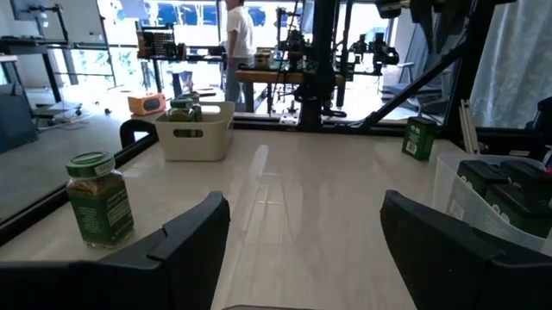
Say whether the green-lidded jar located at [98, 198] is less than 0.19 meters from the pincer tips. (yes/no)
No
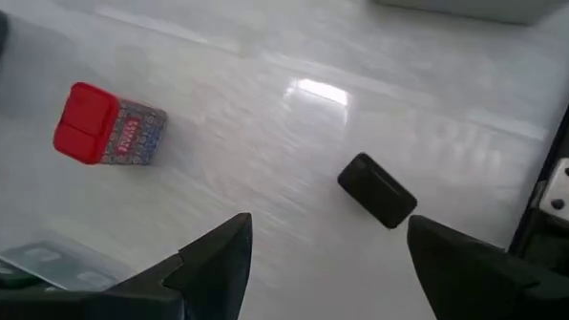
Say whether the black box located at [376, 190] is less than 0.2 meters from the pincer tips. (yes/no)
Yes
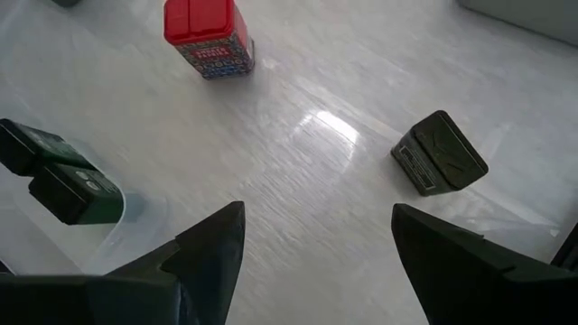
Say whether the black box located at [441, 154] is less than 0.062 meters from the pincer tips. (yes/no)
No
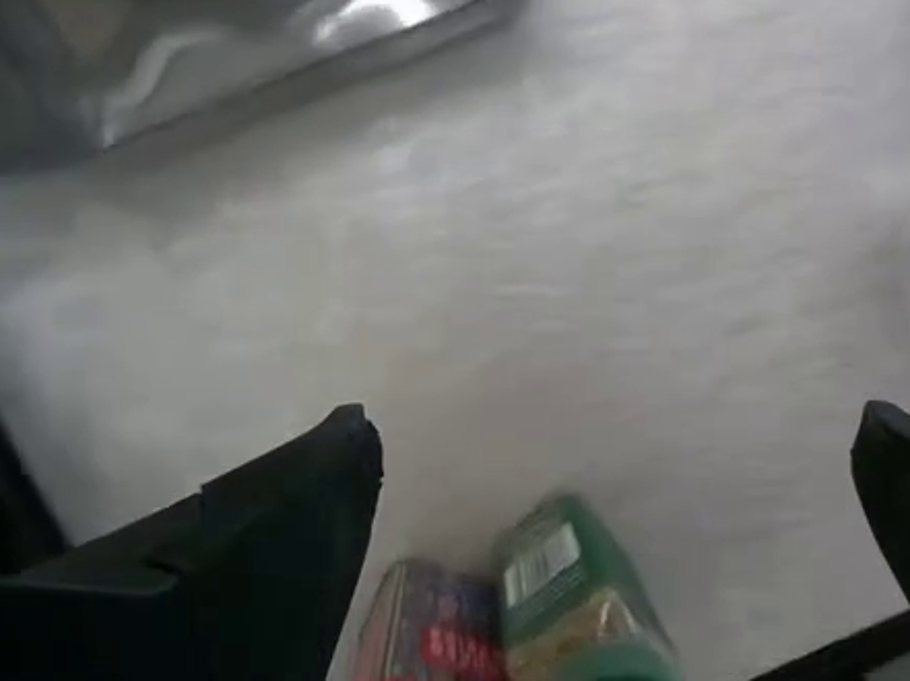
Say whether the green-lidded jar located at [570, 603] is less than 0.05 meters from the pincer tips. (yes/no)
No
